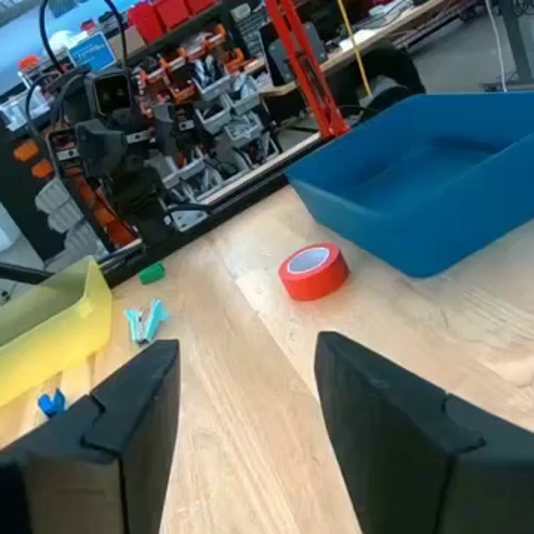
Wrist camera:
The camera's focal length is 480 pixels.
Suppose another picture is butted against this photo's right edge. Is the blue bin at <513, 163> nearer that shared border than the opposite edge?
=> yes
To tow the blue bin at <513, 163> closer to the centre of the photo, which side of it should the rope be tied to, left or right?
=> left
